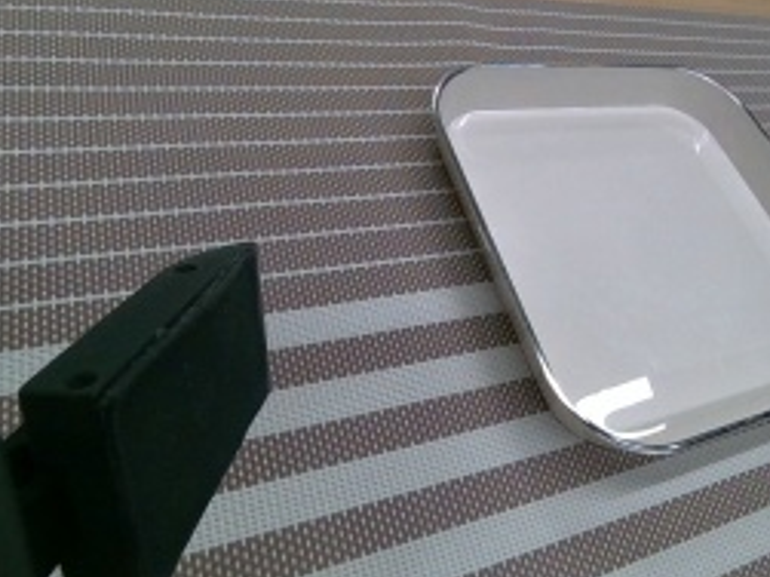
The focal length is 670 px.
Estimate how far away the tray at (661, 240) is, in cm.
25.9
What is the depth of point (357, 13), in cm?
27.4
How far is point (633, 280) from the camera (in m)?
0.238
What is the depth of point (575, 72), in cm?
27.1
